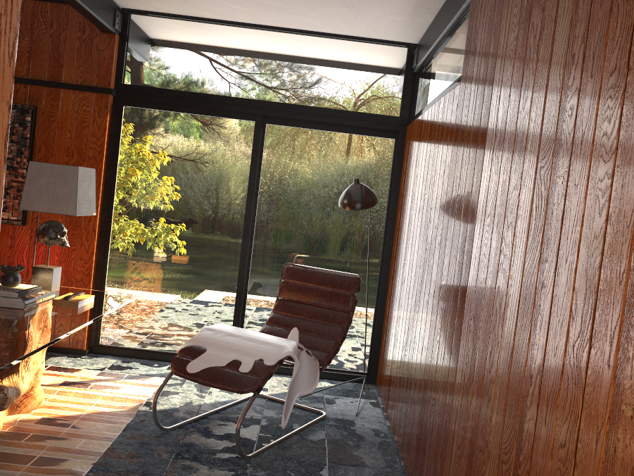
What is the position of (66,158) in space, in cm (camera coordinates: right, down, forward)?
(-183, -58, 458)

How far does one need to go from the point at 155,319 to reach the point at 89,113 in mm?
1593

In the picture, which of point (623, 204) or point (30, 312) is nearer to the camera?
point (623, 204)

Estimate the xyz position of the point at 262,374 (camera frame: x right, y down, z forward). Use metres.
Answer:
(-0.27, 0.69, 3.16)

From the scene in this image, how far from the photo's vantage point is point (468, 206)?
2.52 metres

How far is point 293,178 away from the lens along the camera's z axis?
4721mm

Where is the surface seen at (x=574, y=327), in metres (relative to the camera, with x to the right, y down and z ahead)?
(0.59, 0.20, 1.43)

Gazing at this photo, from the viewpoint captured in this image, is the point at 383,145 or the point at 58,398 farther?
the point at 383,145

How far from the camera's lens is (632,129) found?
1.26 meters

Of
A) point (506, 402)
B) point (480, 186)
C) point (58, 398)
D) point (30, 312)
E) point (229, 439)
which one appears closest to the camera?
point (506, 402)

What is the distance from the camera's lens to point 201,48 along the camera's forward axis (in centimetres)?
462

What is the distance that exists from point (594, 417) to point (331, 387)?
3185mm

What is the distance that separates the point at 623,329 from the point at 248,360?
7.55 ft

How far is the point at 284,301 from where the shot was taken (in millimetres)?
4249

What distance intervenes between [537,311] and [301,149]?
10.6 ft

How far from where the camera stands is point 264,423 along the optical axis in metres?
3.68

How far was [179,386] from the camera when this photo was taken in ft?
13.7

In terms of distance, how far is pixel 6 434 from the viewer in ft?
10.2

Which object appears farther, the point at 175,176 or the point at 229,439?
the point at 175,176

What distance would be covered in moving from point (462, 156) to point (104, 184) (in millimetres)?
2932

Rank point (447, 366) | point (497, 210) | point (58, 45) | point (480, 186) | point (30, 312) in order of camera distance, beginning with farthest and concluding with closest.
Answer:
1. point (58, 45)
2. point (30, 312)
3. point (447, 366)
4. point (480, 186)
5. point (497, 210)

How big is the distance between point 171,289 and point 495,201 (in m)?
3.12

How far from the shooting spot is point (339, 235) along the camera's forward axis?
4.75 meters
